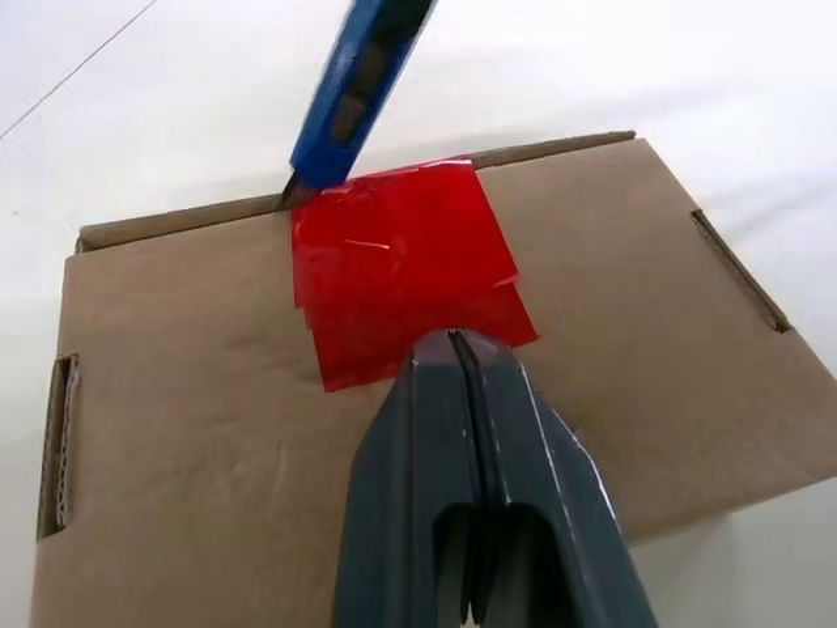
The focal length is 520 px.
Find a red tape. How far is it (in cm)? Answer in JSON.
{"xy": [399, 268], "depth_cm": 11.7}
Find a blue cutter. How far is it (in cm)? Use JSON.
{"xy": [356, 81], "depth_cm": 10.7}
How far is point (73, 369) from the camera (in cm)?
10.4
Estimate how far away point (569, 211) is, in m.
0.130
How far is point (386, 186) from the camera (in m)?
0.129
